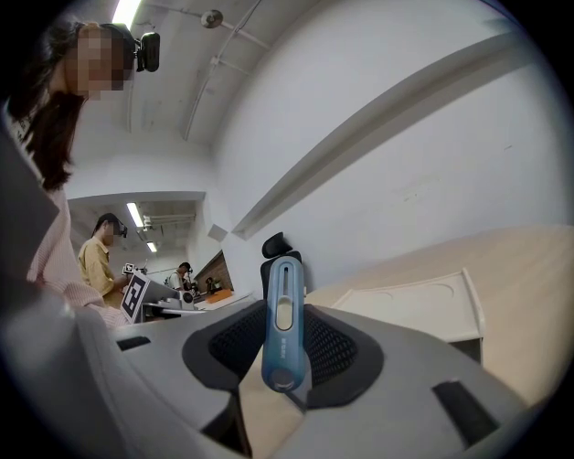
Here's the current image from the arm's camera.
From the camera's viewpoint, the farther of pixel (304, 136) and the blue utility knife at pixel (285, 329) is pixel (304, 136).
The depth of pixel (386, 237) is 64cm.
Checking pixel (241, 219) against pixel (346, 119), the farther from the camera turns out to be pixel (241, 219).
